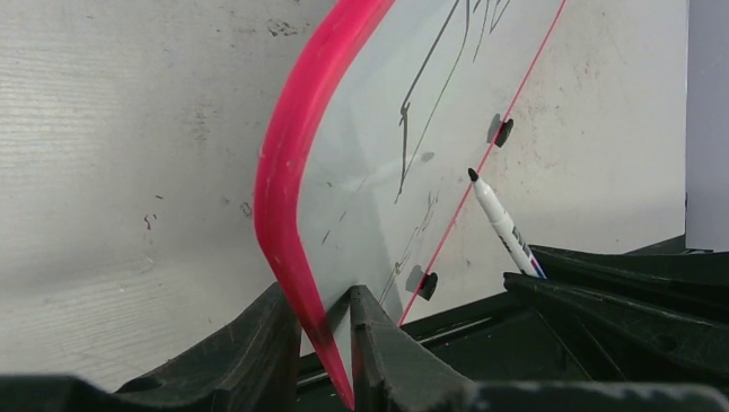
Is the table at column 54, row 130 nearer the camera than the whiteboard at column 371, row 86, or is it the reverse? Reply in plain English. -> The nearer one is the whiteboard.
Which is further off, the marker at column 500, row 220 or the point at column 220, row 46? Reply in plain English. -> The point at column 220, row 46 lies farther out.
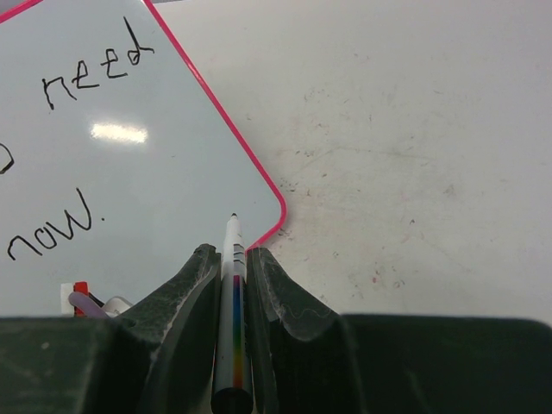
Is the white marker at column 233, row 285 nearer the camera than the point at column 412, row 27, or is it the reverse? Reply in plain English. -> The nearer one is the white marker at column 233, row 285.
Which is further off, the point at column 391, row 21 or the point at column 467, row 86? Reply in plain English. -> The point at column 391, row 21 lies farther out.
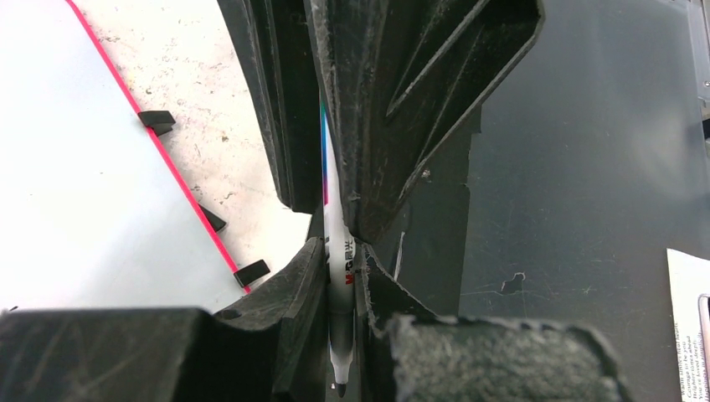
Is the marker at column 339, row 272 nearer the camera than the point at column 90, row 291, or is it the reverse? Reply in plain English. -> The nearer one is the marker at column 339, row 272.
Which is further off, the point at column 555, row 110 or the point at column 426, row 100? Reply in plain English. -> The point at column 555, row 110 lies farther out.
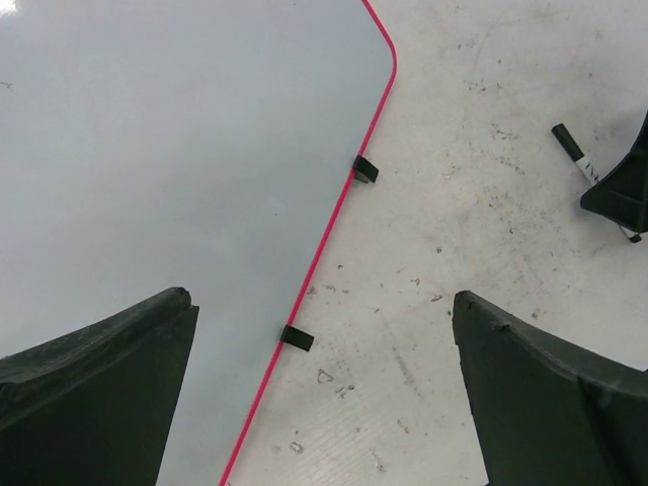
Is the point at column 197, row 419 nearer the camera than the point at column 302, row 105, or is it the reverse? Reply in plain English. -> The nearer one is the point at column 197, row 419.
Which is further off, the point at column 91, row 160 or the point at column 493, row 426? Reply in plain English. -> The point at column 91, row 160 lies farther out.
